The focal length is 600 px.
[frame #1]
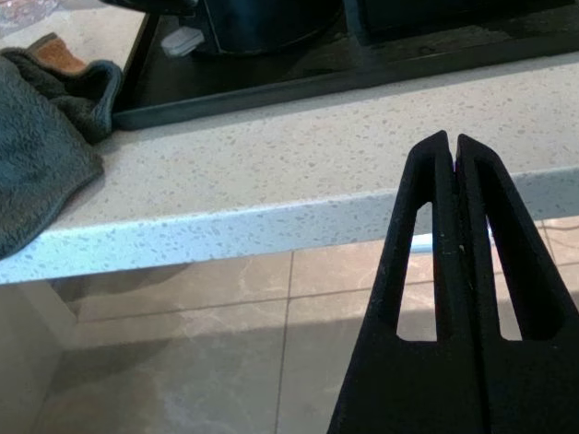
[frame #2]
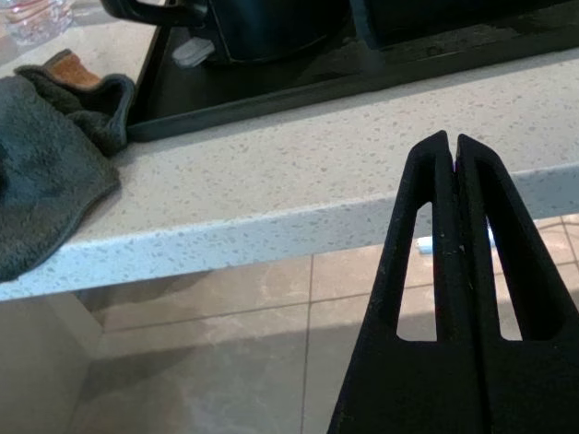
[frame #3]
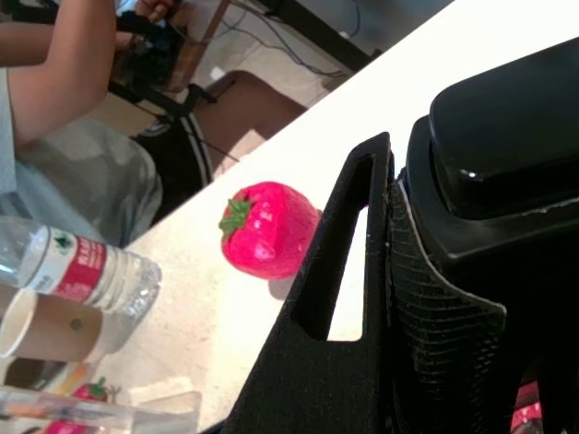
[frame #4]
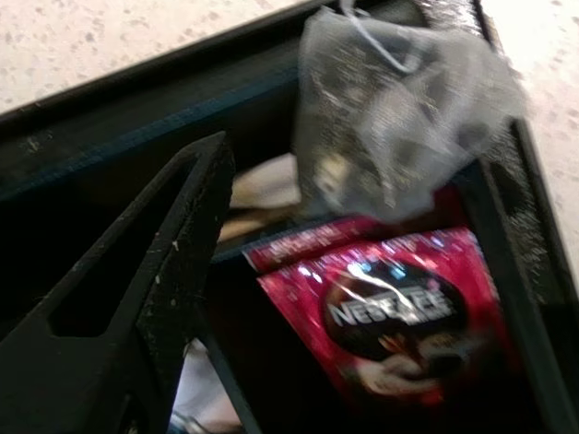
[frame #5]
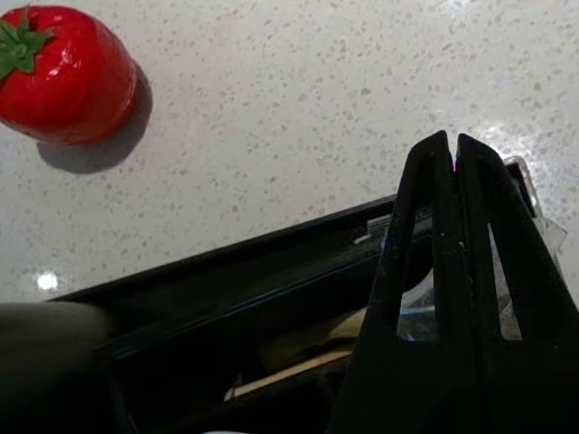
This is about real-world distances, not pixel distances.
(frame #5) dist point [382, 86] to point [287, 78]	5.5 centimeters
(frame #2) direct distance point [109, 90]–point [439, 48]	24.2 centimeters
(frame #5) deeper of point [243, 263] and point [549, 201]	point [243, 263]
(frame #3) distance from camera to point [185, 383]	56.5 centimeters
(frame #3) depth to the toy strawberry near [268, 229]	44.8 centimeters
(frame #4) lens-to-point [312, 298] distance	16.6 centimeters
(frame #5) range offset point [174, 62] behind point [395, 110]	5.3 centimeters
